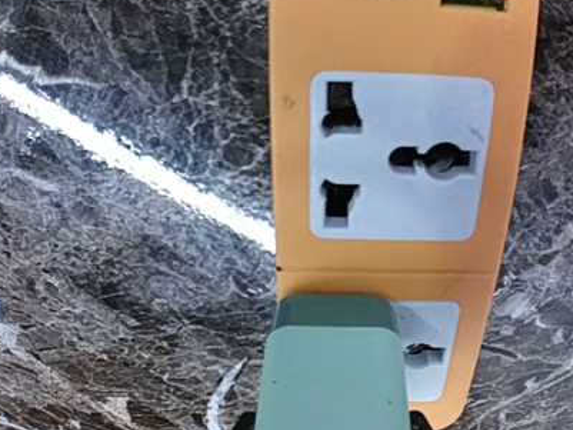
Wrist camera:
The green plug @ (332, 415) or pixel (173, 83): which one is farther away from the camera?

Pixel (173, 83).

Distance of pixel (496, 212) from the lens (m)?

Roughly 0.092 meters.

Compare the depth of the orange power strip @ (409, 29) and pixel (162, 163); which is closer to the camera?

The orange power strip @ (409, 29).

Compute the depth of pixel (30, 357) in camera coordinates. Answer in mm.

Roughly 172 millimeters.

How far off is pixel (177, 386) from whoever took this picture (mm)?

Roughly 168 millimeters.

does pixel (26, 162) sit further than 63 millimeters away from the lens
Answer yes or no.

Yes.

